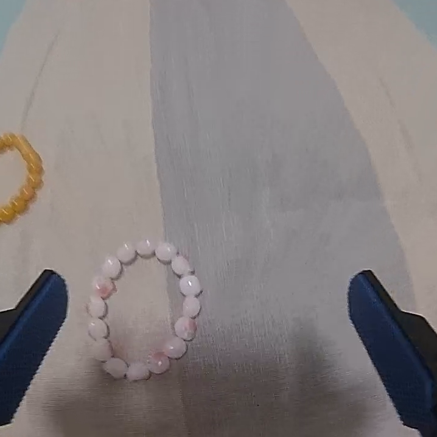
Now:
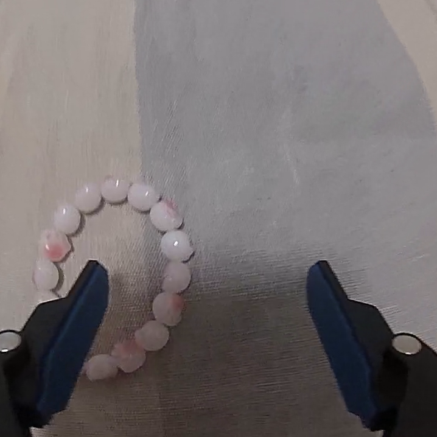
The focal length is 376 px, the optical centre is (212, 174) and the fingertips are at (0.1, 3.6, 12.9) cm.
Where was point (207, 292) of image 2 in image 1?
[212, 318]
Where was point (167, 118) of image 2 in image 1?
[180, 194]
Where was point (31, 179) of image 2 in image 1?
[81, 238]
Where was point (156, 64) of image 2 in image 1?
[170, 150]
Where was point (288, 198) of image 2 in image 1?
[268, 251]
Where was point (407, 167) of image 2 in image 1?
[358, 226]
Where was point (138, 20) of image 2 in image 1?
[154, 115]
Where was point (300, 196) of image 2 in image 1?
[278, 250]
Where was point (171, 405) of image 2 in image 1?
[189, 400]
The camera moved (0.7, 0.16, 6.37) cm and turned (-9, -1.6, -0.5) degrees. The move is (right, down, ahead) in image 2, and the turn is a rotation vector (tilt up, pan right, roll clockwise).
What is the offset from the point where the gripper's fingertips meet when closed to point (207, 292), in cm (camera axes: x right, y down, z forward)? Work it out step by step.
Match in image 1: (212, 318)
Lens distortion: too large to triangulate
Depth: about 13.6 cm
Right of the camera = (x - centre x) * depth / focal length = (207 - 212) * 13.6 / 376 = -0.2 cm
Down from the camera = (y - centre y) * depth / focal length = (292 - 174) * 13.6 / 376 = 4.3 cm
Offset = (right, down, depth) - fingertips = (-0.2, 4.3, 13.6) - (0.1, 3.6, 12.9) = (-0.3, 0.7, 0.7) cm
Would closing now pinch that exact spot? yes
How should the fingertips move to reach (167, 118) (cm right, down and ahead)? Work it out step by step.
Match in image 1: (180, 194)
Lens distortion: small
Corrected for the turn = (180, 194) rotated by (9, 1.6, 0.5) degrees = (191, 135)
Shift in x = 191 - 167 = 24 px
Pixels from centre = 191 - 212 = -21 px
Depth = (focal length * move right - pixels from centre * move ahead) / shift = (376 * 0.7 - (-21) * 6.37) / 24 = (263.2 - (-133.77)) / 24 = 396.97 / 24 = 16.5 cm
Right of the camera = (x - centre x) * depth / focal length = (167 - 212) * 16.5 / 376 = -2.0 cm
Down from the camera = (y - centre y) * depth / focal length = (118 - 174) * 16.5 / 376 = -2.5 cm
Offset = (right, down, depth) - fingertips = (-2.0, -2.5, 16.5) - (0.1, 3.6, 12.9) = (-2.1, -6.1, 3.6) cm
Would closing now pinch that exact spot? no
